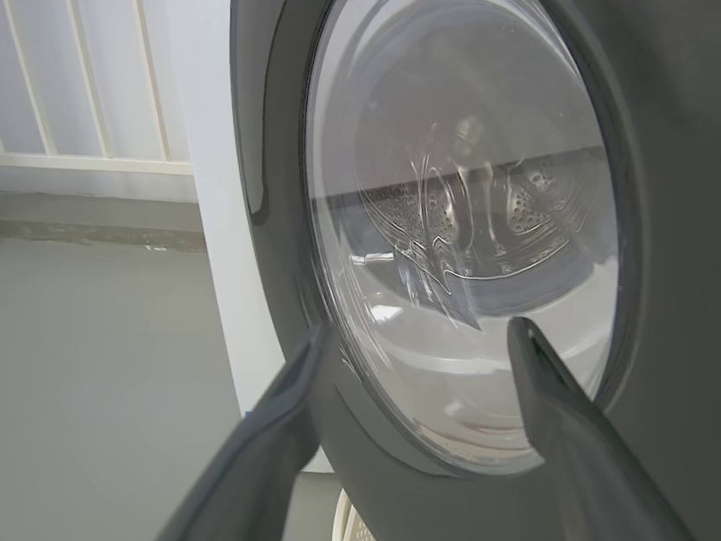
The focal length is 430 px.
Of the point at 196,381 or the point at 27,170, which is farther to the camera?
the point at 27,170

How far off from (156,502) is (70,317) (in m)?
0.58

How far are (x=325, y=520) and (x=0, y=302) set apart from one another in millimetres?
951

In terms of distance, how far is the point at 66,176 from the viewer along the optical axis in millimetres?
1483

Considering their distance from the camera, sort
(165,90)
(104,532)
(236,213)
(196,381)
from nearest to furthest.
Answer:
1. (236,213)
2. (104,532)
3. (196,381)
4. (165,90)

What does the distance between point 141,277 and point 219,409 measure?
571mm

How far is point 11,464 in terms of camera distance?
2.266 feet

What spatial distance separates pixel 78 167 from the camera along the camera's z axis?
54.20 inches

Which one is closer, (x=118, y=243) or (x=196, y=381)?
(x=196, y=381)

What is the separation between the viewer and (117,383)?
837mm

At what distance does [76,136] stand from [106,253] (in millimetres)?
344

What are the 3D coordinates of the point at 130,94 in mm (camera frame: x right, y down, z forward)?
(-613, -476, 1254)

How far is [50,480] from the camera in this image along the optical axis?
66.4cm

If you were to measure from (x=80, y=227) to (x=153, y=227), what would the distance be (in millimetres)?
206

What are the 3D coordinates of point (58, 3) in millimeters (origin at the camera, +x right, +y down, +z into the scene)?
(-749, -667, 1156)

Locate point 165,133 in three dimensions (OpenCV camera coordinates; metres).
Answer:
(-0.537, -0.383, 1.294)

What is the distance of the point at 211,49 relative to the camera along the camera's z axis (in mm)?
388

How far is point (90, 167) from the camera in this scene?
1370 mm

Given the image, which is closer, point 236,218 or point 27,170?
point 236,218

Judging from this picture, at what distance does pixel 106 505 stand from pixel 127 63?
1.07 metres

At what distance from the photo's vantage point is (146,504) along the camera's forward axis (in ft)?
2.04

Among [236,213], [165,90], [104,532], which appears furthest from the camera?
[165,90]

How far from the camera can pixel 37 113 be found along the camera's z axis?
1.30 metres
